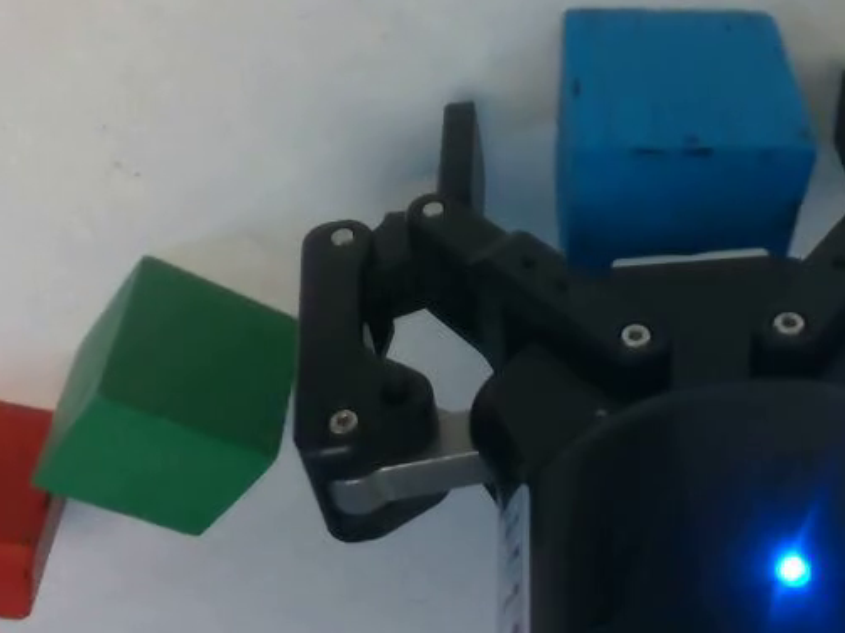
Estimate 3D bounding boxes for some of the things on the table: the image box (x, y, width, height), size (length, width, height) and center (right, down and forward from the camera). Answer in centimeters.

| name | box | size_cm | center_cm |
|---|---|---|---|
| blue cube | [556, 8, 260, 262] | [5.1, 3.1, 5.3] | [5.5, -4.2, 22.2] |

